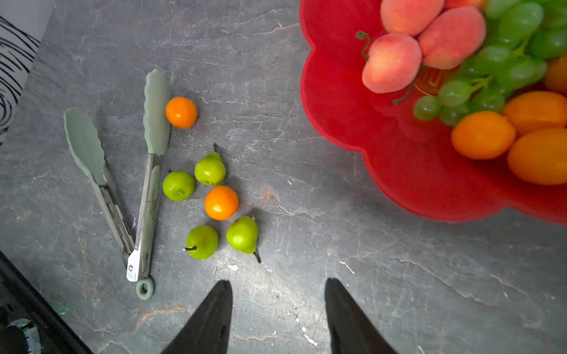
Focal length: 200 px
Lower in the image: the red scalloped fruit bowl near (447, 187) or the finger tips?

the finger tips

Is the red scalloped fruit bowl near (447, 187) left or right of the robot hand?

right

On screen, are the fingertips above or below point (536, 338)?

above

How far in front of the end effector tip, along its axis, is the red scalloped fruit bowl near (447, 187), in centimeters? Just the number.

5.9

